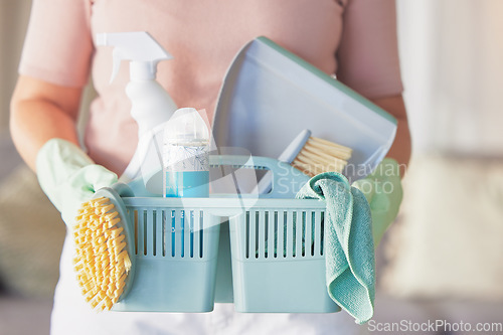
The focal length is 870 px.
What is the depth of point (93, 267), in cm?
109.1
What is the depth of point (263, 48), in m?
1.343
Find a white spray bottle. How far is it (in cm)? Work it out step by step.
Pixel: (143, 98)
Edge pixels: (135, 31), (155, 192)
Apparent span = √((155 - 135)² + (192 - 31)²) = 162 px
Physical span ≈ 23.6 cm
Distance from the camera = focal length · physical span / apparent span = 870 · 23.6 / 162 = 126.7 cm
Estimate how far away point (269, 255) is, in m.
1.141
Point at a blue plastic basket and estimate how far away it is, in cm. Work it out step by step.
Pixel: (280, 258)
Edge pixels: (274, 199), (285, 312)
Apparent span = √((285 - 274)² + (312 - 199)²) = 114 px
Physical span ≈ 14.9 cm
Distance from the camera = focal length · physical span / apparent span = 870 · 14.9 / 114 = 113.7 cm
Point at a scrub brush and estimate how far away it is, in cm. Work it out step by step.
Pixel: (104, 247)
Edge pixels: (102, 309), (106, 187)
Apparent span = √((106 - 102)² + (309 - 187)²) = 122 px
Physical span ≈ 15.3 cm
Distance from the camera = focal length · physical span / apparent span = 870 · 15.3 / 122 = 109.1 cm
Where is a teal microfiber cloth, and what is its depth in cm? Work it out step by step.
Pixel: (345, 242)
Edge pixels: (331, 172), (361, 323)
Apparent span = √((361 - 331)² + (323 - 172)²) = 154 px
Physical span ≈ 19.7 cm
Distance from the camera = focal length · physical span / apparent span = 870 · 19.7 / 154 = 111.3 cm
